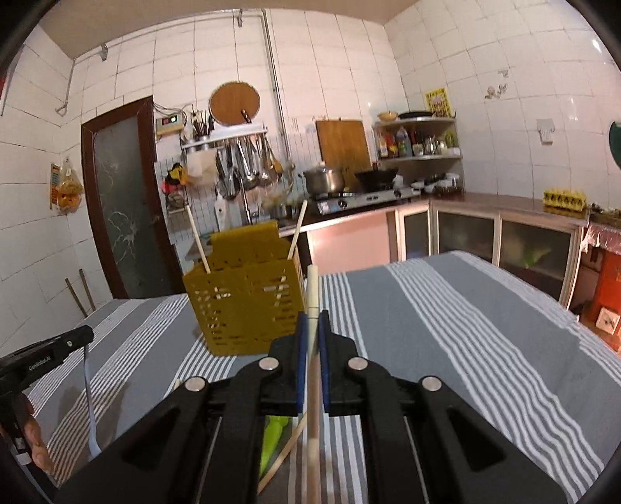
What distance separates the point at (x=200, y=149) from the camera in cm? Tell me briefly.
I'd estimate 135 cm.
How far is the point at (x=411, y=254) from where the picture was taken in cm? Tell me briefly.
Approximately 154 cm.
how about the point at (x=229, y=58), is it farther than 300 cm from the camera
No
